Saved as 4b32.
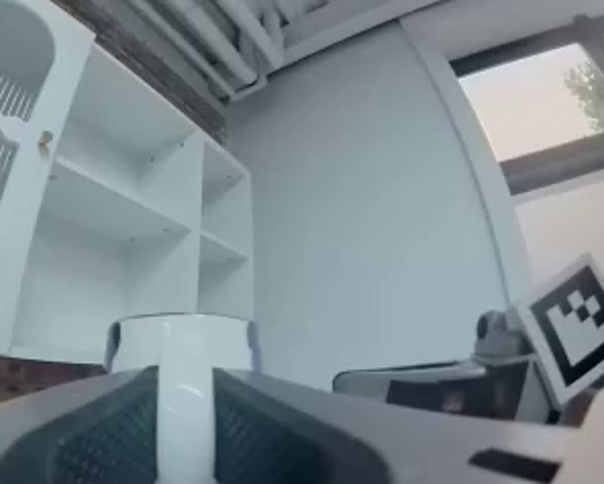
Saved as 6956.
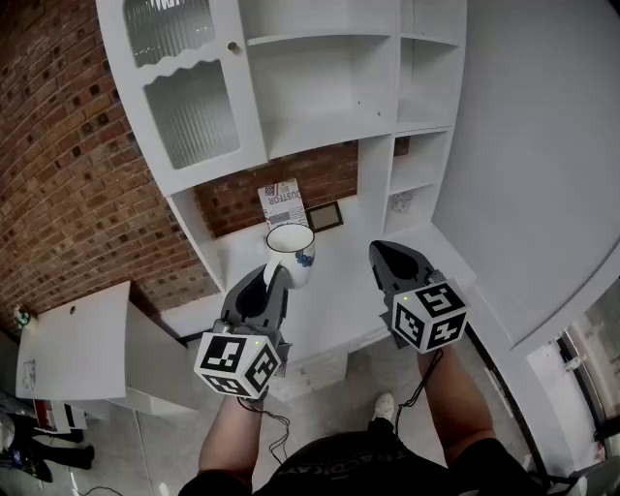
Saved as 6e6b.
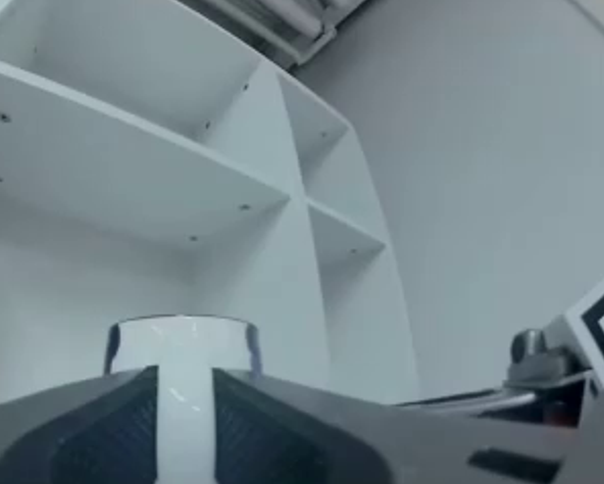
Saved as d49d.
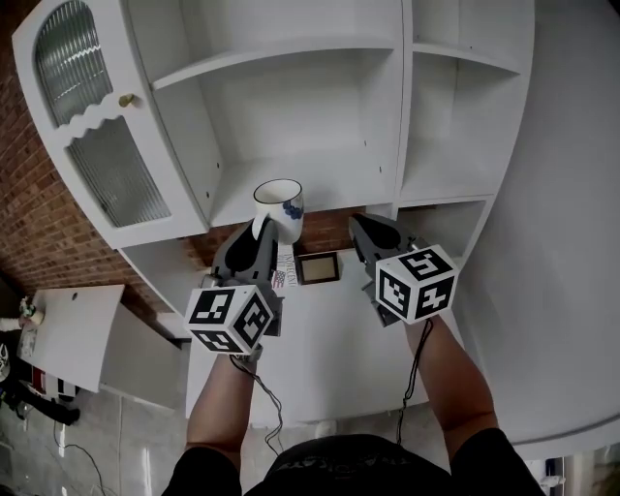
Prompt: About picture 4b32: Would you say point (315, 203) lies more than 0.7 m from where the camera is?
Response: yes

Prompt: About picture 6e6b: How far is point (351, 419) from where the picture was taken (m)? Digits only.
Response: 0.07

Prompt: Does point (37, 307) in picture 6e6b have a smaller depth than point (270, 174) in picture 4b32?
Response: yes

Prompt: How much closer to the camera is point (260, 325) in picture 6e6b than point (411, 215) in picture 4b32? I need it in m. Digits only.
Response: 0.81

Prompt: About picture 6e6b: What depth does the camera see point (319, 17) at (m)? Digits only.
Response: 1.11

